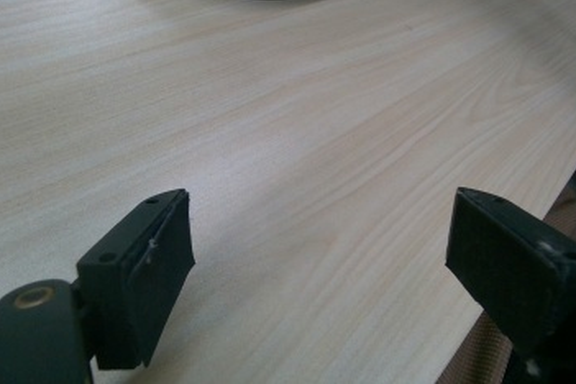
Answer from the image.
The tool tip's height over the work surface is 1.5 inches.
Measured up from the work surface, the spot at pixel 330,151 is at 0.0 inches.
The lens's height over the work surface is 5.3 inches.
